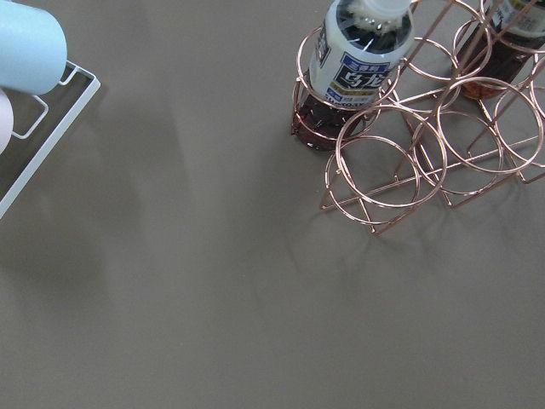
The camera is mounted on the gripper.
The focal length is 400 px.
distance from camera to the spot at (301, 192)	0.422 m
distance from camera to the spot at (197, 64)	0.461 m
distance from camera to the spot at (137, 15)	0.478 m
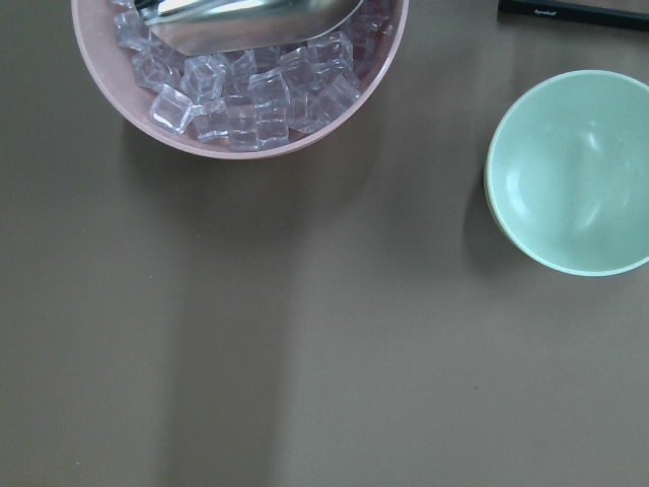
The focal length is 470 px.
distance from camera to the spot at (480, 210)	0.364 m
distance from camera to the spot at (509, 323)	0.361 m
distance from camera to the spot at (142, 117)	0.292 m
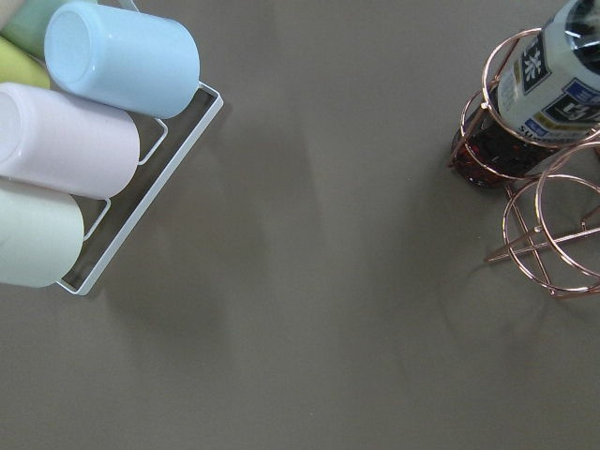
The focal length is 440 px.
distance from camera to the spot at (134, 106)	0.326 m
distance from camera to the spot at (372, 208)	0.395 m
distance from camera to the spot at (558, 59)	0.223 m
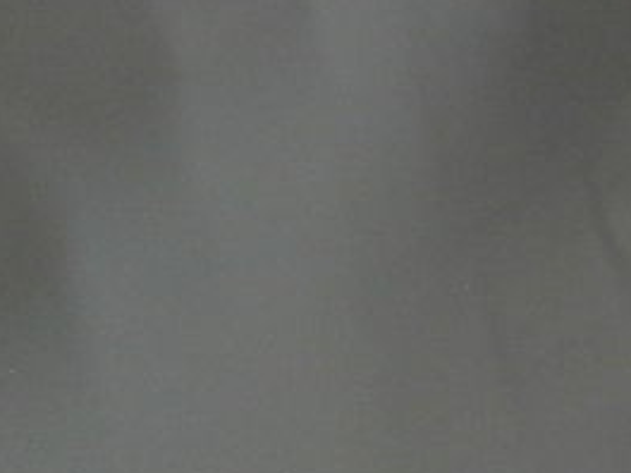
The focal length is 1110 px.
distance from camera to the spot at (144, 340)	0.402 m
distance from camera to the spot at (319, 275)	0.397 m
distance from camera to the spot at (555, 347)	0.382 m
